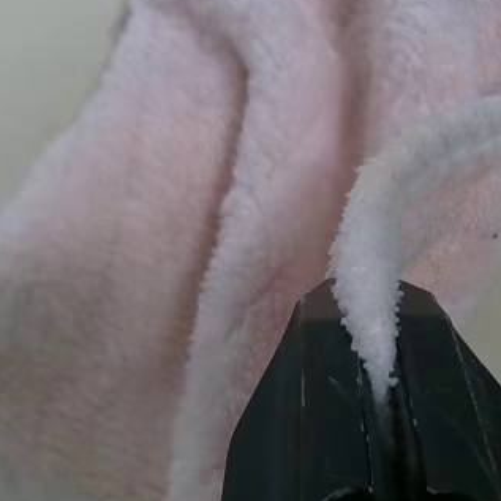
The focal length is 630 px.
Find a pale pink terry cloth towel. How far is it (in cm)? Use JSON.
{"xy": [101, 332], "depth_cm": 10.8}
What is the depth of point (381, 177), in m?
0.086
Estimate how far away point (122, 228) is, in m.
0.117
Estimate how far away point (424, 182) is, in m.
0.100
